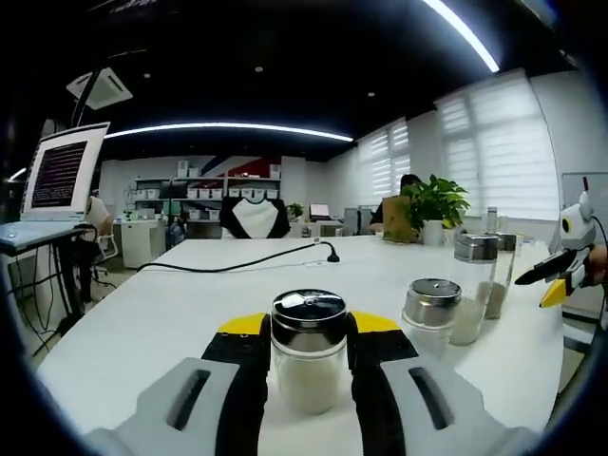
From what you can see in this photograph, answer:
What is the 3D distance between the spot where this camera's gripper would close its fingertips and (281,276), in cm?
32.0

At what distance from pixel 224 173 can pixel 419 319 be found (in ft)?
17.40

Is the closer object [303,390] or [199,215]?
[303,390]

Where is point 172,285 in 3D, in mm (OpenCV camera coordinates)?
(-269, 116, 308)

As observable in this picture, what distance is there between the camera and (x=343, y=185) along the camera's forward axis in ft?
15.93

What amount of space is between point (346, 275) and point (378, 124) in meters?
3.79

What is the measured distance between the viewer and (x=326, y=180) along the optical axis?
559.5 centimetres

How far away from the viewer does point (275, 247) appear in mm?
828

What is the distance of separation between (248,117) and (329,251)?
12.204ft

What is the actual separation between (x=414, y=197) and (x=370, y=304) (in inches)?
32.17

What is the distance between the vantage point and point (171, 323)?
18.6 centimetres

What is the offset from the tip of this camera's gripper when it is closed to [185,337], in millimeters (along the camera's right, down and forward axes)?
(-139, 76, 42)

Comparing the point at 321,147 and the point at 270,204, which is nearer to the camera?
the point at 270,204

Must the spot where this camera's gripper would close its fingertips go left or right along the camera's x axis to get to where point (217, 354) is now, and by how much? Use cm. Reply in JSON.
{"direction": "left", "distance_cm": 3.6}

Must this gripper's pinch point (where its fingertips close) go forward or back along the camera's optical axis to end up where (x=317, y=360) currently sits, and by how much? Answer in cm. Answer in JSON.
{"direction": "back", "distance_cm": 3.2}

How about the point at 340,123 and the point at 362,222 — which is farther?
the point at 340,123

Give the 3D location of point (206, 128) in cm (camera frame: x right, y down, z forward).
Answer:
(-242.8, -225.8, 380.6)

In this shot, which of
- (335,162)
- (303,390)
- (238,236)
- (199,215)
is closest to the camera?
(303,390)

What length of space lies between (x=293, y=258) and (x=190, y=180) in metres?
4.97

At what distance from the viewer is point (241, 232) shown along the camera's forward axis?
46.35 inches

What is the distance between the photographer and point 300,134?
455.4 centimetres

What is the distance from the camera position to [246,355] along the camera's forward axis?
0.07 meters

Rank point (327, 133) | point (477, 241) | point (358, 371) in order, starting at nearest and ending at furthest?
point (358, 371), point (477, 241), point (327, 133)

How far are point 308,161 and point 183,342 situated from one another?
18.405ft

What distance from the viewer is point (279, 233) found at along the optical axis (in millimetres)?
1314

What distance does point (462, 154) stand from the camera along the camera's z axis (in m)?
1.91

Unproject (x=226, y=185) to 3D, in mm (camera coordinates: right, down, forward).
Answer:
(-2085, -988, 4574)
